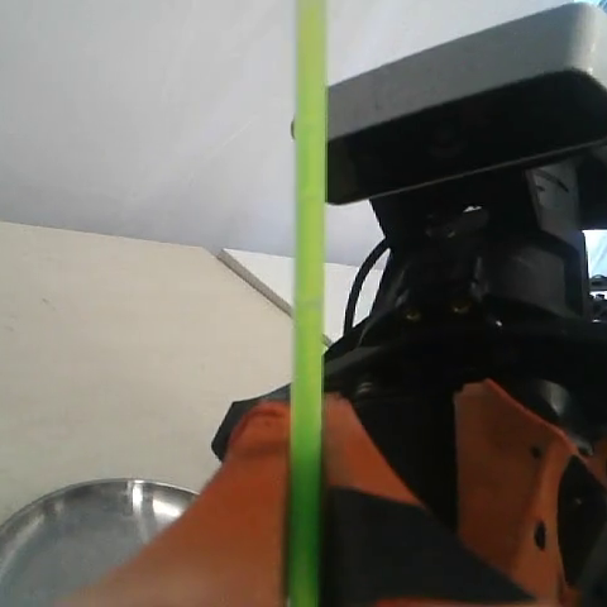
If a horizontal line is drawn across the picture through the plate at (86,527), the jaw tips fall above it.
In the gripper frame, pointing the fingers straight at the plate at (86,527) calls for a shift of 13.6 centimeters to the left and 21.8 centimeters down.
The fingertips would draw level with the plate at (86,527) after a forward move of 21.6 centimeters.
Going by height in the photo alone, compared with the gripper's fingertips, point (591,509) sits lower.
